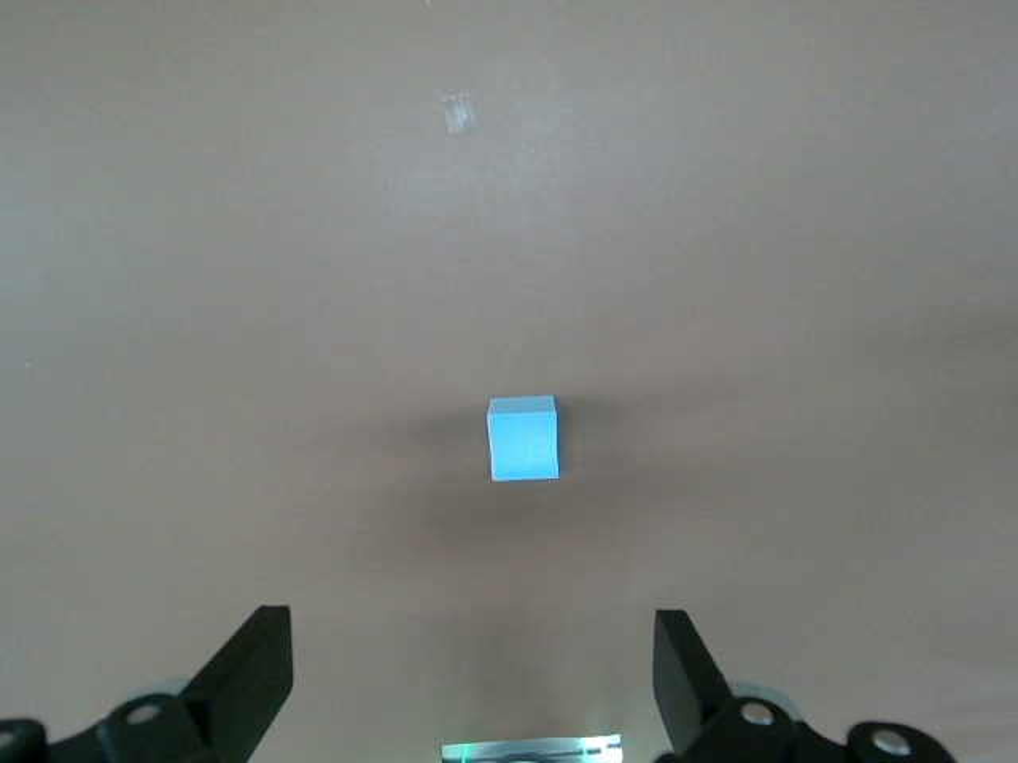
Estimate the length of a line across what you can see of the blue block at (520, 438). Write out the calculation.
True size ~ 6.0 cm
Opposite edges: (489, 440), (559, 436)
Size in pixels = sqrt((559 - 489)**2 + (440 - 436)**2) = 70 px
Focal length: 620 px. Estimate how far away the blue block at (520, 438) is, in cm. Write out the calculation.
Distance from the camera = focal length * true size / size in pixels = 620 * 6.0 / 70 = 53.1 cm
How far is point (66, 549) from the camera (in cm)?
63.2
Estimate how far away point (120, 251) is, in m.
0.563
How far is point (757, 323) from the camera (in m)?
0.564
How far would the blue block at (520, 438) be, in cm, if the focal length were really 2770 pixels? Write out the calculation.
Distance from the camera = focal length * true size / size in pixels = 2770 * 6.0 / 70 = 237.4 cm
